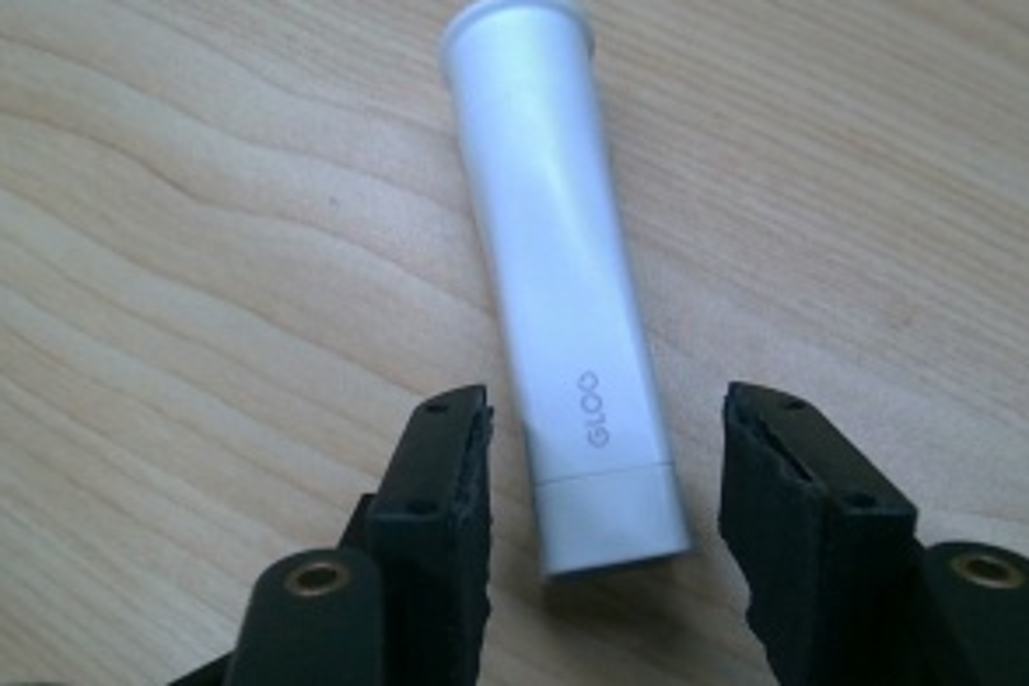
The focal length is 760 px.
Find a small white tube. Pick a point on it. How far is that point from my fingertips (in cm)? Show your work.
Where the fingertips would meet: at (605, 436), depth ≈ 11.2 cm
Small white tube: at (516, 40), depth ≈ 11.7 cm
Forward = object depth - fingertip depth = 11.7 - 11.2 = 0.5 cm
Right of the fingertips ≈ -1.3 cm
Down from the fingertips ≈ -6.1 cm
Total distance = √(forward² + right² + down²) = √(0.5² + (-1.3)² + (-6.1)²) = 6.3 cm
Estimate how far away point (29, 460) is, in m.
0.119
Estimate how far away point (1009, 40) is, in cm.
15.0
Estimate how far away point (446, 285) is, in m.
0.130
